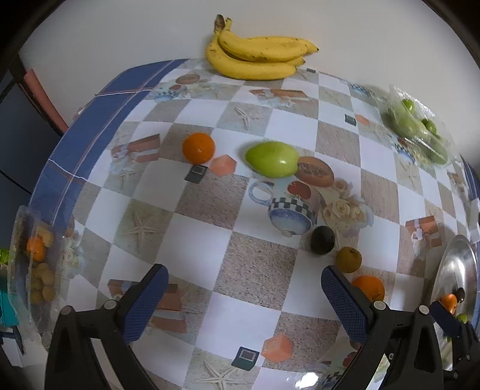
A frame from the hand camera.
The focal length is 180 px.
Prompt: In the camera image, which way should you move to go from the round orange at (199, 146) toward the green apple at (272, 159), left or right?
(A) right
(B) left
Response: A

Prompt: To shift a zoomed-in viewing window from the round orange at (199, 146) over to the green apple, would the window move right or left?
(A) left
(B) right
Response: B

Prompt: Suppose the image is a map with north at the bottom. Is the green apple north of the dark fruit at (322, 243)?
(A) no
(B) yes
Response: A

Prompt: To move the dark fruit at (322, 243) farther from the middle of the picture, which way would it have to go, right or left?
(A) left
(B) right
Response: B

